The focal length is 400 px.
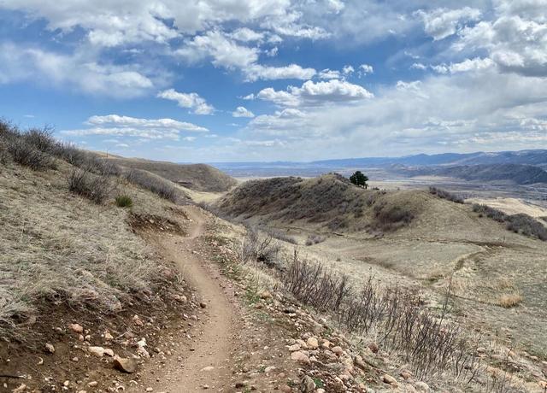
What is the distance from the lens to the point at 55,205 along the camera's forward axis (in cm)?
992

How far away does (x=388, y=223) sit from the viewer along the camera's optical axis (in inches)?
1435

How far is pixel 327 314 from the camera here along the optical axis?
7.97 metres

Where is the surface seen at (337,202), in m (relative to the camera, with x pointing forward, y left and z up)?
(47.31, -7.51, -0.76)

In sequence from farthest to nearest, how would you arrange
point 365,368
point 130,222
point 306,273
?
1. point 130,222
2. point 306,273
3. point 365,368

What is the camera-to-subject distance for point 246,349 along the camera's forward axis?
17.9 ft

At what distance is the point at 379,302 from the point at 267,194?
166 feet

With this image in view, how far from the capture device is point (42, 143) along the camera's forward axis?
658 inches

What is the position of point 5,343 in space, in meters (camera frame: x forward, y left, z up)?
(3.91, 2.61, -1.43)

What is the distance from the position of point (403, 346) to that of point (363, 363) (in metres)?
1.92

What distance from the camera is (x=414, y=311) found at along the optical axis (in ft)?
30.0

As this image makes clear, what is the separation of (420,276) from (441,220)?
602 inches

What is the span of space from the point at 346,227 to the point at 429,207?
321 inches

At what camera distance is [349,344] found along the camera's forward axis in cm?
625

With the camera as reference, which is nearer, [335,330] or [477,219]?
[335,330]

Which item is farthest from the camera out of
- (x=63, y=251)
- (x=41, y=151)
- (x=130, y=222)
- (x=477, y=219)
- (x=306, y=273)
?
(x=477, y=219)

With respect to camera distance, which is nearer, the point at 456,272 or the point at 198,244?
the point at 198,244

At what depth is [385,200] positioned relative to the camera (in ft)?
135

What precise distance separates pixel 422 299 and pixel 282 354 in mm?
10943

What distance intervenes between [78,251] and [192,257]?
4.19 m

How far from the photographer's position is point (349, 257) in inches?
1013

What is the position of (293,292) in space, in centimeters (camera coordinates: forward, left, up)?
(856, -43, -205)

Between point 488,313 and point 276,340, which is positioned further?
point 488,313
